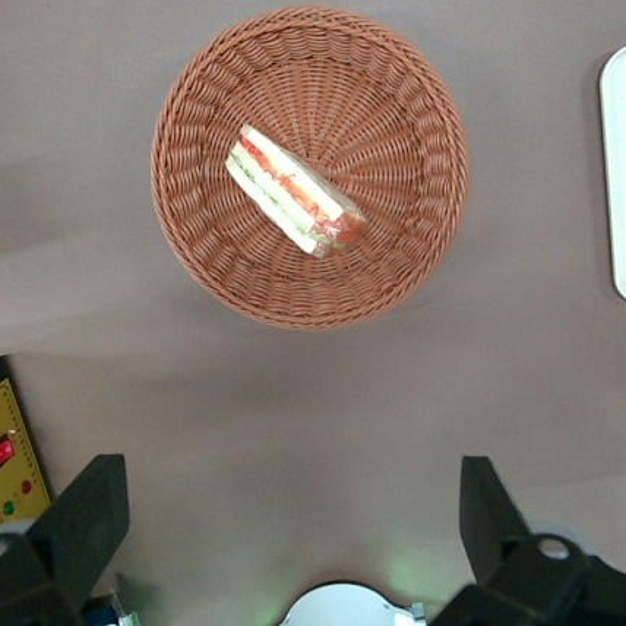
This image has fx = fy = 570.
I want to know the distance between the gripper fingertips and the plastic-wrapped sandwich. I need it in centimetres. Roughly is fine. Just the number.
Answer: 32
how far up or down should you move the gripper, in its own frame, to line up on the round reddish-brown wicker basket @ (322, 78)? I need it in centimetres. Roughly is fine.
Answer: 18 up
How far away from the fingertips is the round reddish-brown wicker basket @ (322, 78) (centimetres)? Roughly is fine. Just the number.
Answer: 45
